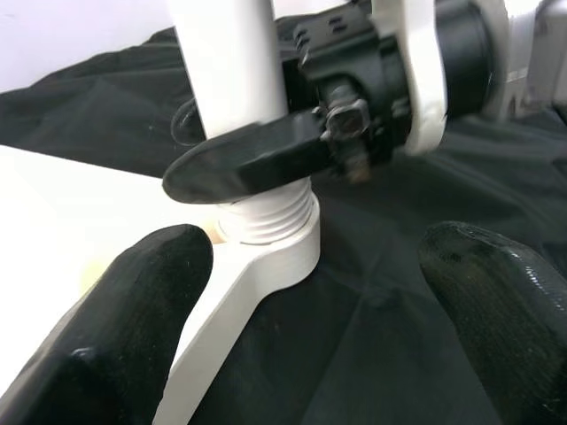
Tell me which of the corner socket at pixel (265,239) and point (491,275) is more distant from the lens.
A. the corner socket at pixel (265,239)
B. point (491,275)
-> A. the corner socket at pixel (265,239)
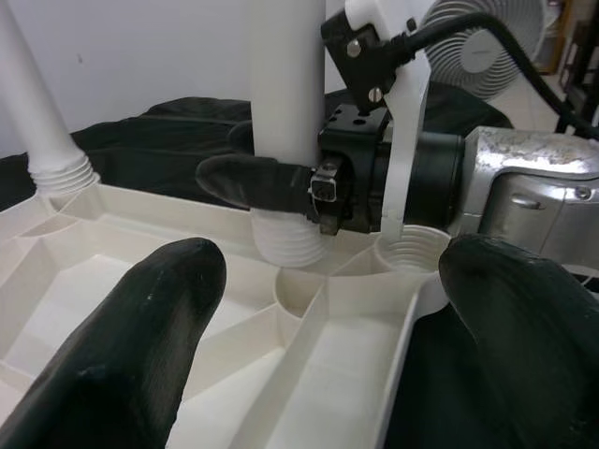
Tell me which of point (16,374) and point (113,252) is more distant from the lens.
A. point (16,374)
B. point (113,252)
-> B. point (113,252)
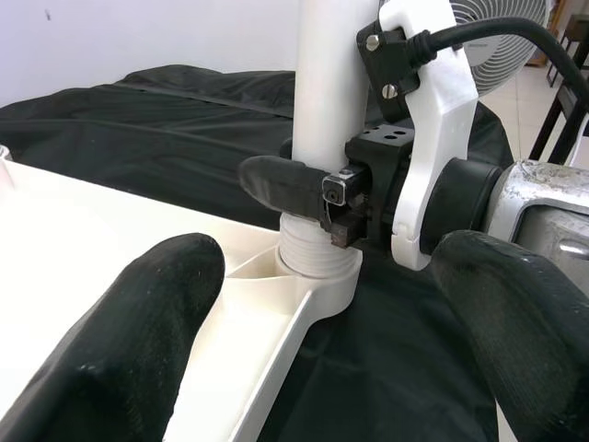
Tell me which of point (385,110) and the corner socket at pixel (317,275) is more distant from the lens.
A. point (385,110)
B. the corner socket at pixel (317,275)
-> B. the corner socket at pixel (317,275)
